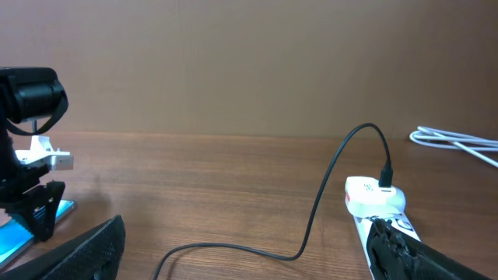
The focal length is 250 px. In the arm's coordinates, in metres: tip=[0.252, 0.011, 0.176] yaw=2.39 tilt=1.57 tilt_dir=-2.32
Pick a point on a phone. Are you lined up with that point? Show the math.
Phone: at (16, 237)
Going straight down, the gripper lands: below the picture
Offset right in the picture ≈ -0.311 m
Offset up in the picture ≈ 0.175 m
Picture right, in the arm's axes = (cos(yaw), sin(yaw)) = (cos(2.39), sin(2.39)) = (-0.731, 0.683)
Picture up, in the arm's axes = (-sin(yaw), cos(yaw)) = (-0.683, -0.731)
Move = offset right × picture right + offset up × picture up = -0.311 × (-0.731, 0.683) + 0.175 × (-0.683, -0.731) = (0.108, -0.340) m
New position = tip + move = (0.252, 0.011) + (0.108, -0.340) = (0.360, -0.329) m
Distance to move = √(0.108² + (-0.340)²) = 0.357 m
Lined up (within 0.02 m)? 0.357 ≥ 0.02, so no
